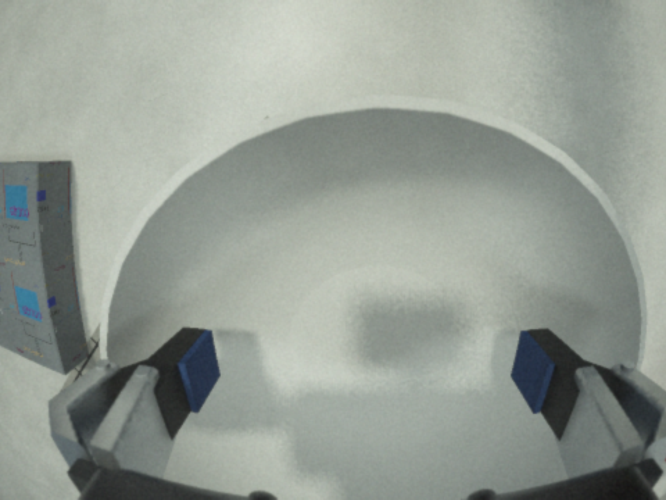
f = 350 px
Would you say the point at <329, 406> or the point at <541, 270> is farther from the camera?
the point at <329, 406>
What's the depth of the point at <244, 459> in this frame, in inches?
5.6 inches
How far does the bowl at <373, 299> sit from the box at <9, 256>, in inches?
7.5 inches
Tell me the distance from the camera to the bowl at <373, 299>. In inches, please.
5.8 inches
